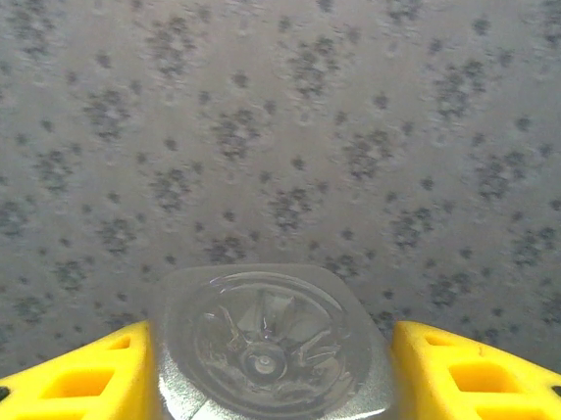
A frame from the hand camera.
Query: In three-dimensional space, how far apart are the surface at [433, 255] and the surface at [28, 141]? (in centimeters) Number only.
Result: 40.2
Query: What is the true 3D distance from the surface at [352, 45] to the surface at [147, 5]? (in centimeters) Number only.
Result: 16.2
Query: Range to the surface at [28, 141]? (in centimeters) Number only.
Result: 35.1
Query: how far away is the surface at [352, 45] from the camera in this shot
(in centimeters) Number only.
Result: 29.1
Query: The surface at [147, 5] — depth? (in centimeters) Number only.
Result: 28.9
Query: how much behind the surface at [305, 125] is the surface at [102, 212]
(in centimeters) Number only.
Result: 5.8
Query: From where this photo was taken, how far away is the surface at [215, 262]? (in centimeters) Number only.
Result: 40.2
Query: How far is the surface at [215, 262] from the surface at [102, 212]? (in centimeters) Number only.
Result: 12.5
